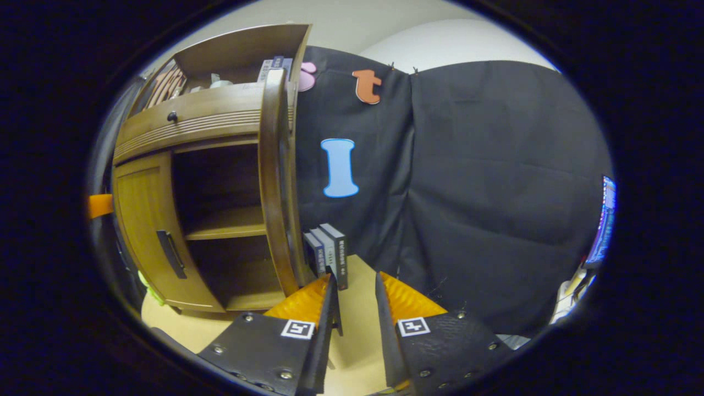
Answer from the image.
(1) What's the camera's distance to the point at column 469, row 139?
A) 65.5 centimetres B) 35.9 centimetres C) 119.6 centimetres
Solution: A) 65.5 centimetres
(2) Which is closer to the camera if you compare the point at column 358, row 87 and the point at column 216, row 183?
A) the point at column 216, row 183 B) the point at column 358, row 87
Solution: A) the point at column 216, row 183
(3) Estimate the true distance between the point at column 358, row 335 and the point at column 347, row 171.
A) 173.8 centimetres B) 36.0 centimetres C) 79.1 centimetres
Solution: C) 79.1 centimetres
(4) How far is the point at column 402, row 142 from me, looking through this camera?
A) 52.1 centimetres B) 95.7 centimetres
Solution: B) 95.7 centimetres
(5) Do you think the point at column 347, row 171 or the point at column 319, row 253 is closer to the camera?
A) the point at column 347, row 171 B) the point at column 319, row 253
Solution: B) the point at column 319, row 253
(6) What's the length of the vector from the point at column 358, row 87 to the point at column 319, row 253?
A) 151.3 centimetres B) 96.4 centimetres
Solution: B) 96.4 centimetres
